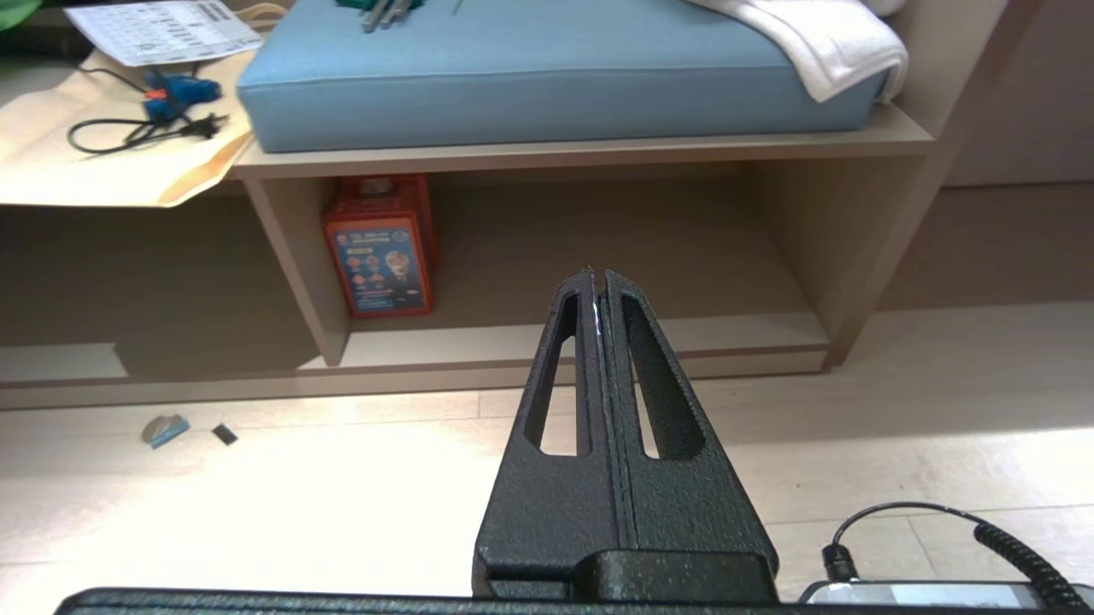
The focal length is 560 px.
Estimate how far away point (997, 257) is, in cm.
112.2
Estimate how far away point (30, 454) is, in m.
0.830
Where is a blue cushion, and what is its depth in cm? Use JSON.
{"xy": [510, 71], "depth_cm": 58.7}
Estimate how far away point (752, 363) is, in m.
0.902
